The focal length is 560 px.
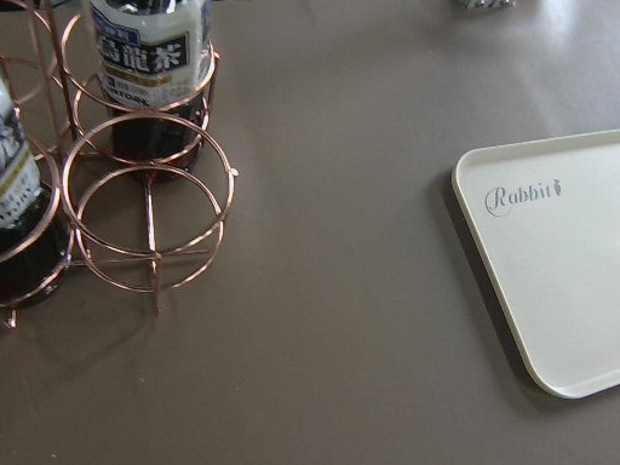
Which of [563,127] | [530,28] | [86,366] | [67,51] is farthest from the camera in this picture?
[530,28]

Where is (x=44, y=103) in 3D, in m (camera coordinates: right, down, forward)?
(-0.202, -0.098, 0.431)

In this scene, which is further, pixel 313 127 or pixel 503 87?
pixel 503 87

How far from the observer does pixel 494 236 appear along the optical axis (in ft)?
1.588

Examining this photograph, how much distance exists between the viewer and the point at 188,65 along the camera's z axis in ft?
1.023

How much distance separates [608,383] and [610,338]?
4.5cm

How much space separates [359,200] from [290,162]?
65mm

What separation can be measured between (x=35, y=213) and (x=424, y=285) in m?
0.285

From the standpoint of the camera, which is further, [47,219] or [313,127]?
[313,127]

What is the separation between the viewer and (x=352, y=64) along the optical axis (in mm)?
523

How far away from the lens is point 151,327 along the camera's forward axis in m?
0.383

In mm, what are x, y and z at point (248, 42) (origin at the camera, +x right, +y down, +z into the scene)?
(-54, -168, 503)

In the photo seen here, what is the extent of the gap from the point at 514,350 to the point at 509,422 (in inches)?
2.21

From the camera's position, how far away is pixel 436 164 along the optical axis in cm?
50.2

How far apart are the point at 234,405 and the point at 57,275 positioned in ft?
0.469

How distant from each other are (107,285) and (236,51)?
9.26 inches

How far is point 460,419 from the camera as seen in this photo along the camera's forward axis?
41.2 cm

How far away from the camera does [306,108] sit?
0.490 m

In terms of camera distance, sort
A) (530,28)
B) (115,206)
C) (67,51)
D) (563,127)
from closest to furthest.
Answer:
(115,206) → (67,51) → (563,127) → (530,28)

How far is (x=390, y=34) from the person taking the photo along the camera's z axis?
1.809 feet

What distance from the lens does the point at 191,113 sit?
0.359 metres

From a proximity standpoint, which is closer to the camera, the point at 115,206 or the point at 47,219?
the point at 47,219

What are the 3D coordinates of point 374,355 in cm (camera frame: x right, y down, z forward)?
(4.8, 9.1, 41.5)
